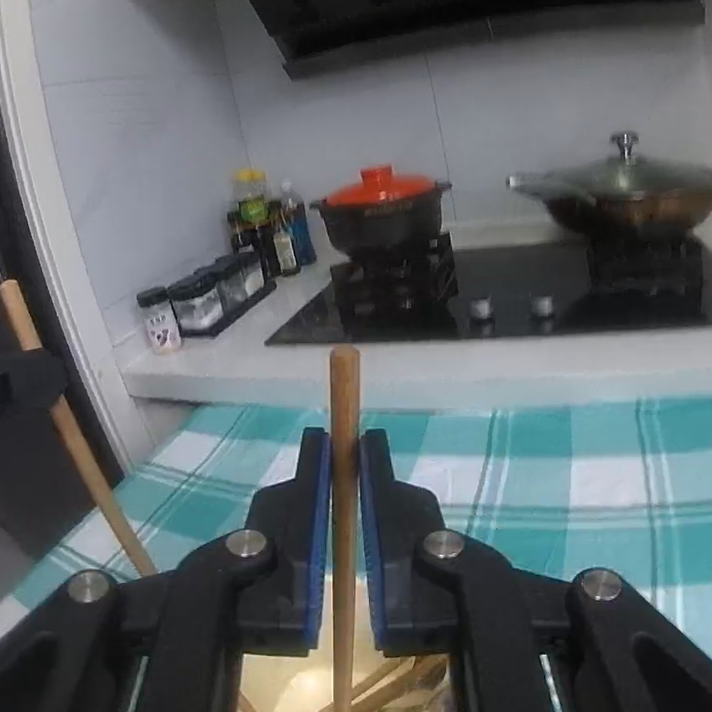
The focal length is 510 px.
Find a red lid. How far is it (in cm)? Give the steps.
Pixel: (380, 186)
Edges: (333, 192), (423, 176)
Span in the image = √((423 - 333)² + (192 - 176)²) = 91 px
True span ≈ 15.8 cm
Depth = focal length × true span / span in the image = 510 × 15.8 / 91 = 88.5 cm
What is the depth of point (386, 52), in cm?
94.2
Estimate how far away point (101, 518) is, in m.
0.54
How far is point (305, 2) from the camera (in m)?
0.86
